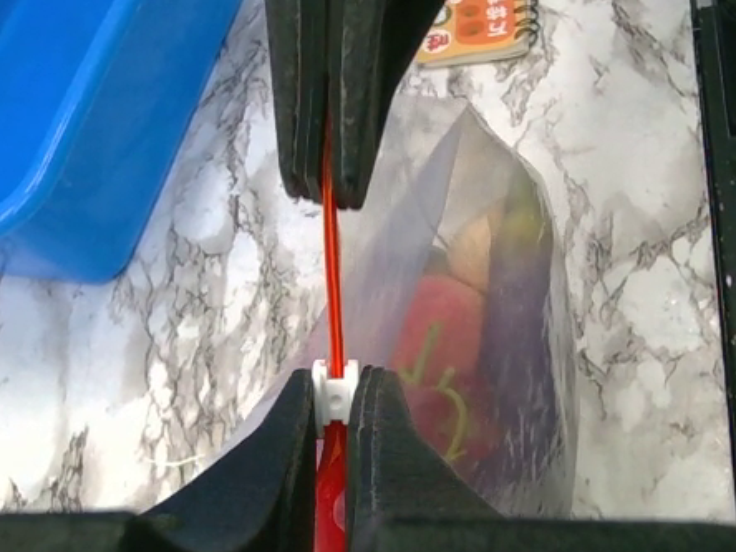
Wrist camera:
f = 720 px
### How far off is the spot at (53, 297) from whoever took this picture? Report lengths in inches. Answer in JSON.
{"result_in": 20.1}

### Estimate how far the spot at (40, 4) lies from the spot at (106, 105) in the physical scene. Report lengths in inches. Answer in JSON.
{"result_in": 12.5}

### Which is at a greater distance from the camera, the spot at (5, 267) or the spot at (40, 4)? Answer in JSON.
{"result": "spot at (40, 4)"}

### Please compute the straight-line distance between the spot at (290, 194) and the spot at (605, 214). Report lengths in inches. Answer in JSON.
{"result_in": 12.9}

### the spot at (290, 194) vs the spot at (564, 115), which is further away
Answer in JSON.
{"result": "spot at (564, 115)"}

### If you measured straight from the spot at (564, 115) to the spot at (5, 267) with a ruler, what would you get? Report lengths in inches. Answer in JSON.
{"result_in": 15.7}

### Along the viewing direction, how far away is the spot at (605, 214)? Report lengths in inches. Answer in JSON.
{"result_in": 16.8}

